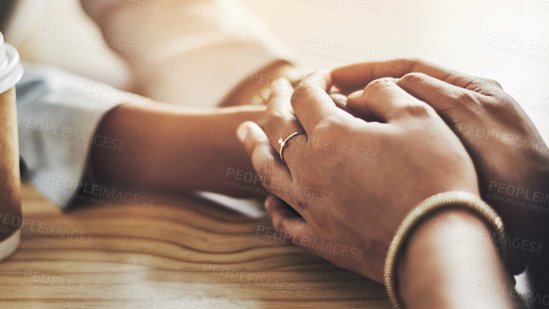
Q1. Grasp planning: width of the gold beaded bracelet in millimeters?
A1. about 65 mm

